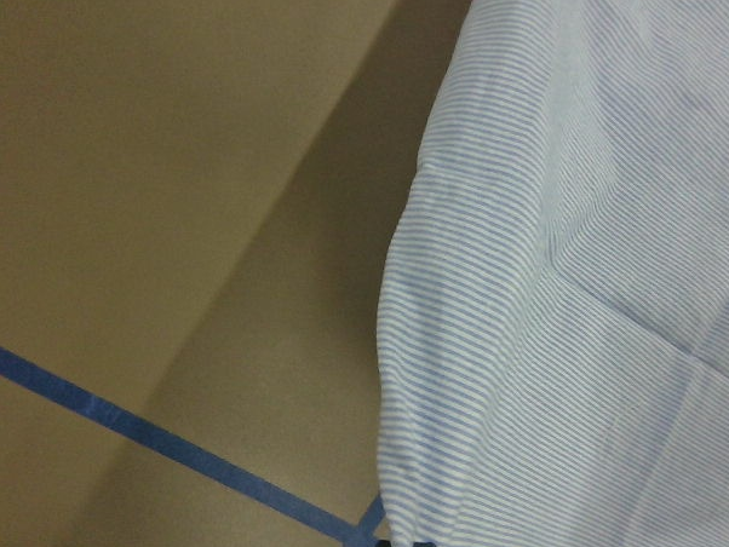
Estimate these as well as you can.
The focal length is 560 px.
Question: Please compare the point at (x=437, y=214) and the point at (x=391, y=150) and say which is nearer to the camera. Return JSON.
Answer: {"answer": "point at (x=437, y=214)"}

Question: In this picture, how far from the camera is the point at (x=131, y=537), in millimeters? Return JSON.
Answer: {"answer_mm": 235}

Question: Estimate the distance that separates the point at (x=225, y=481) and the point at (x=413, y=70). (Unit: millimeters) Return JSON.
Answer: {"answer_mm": 196}

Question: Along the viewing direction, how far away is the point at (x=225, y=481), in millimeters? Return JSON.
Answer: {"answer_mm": 244}

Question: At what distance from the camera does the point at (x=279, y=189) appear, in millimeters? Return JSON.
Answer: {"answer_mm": 238}

